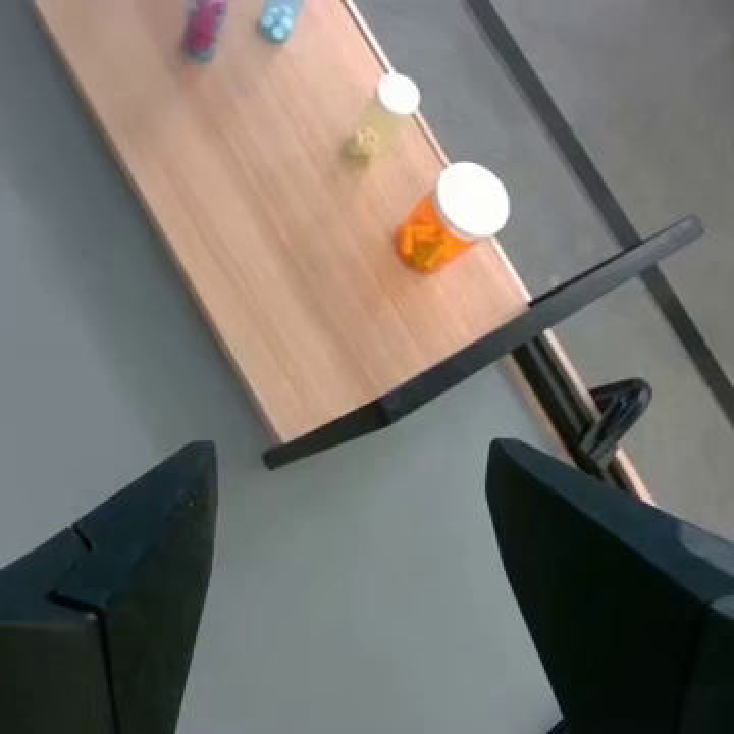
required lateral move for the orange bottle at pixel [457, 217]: Right.
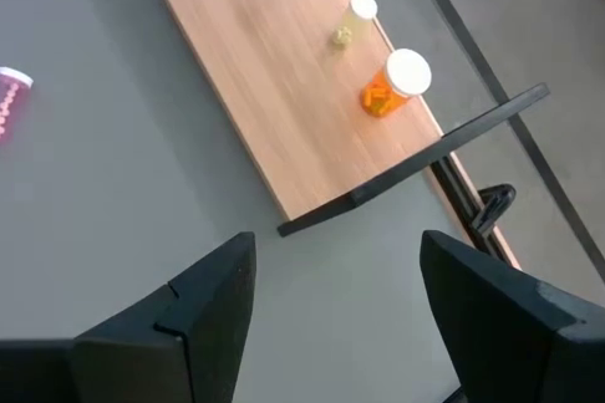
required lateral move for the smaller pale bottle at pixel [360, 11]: Right.
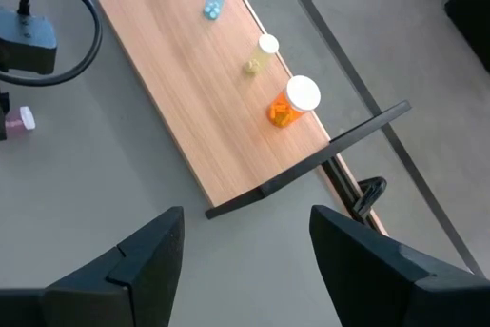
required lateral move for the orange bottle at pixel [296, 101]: Right.
